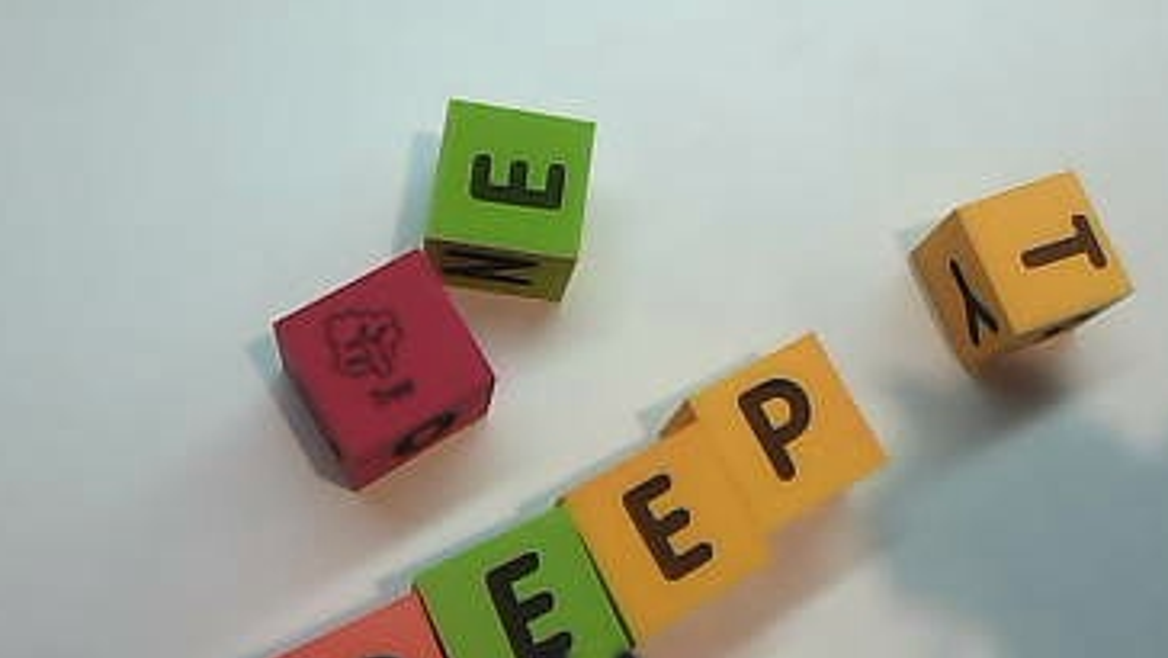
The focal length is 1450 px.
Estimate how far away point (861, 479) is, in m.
0.471
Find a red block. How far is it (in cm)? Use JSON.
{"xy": [383, 354], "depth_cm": 45.5}
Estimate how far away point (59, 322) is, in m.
0.487
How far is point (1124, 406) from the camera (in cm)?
55.7
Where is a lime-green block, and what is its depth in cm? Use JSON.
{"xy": [518, 595], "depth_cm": 43.5}
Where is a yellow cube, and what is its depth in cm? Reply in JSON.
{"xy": [1015, 268], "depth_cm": 51.5}
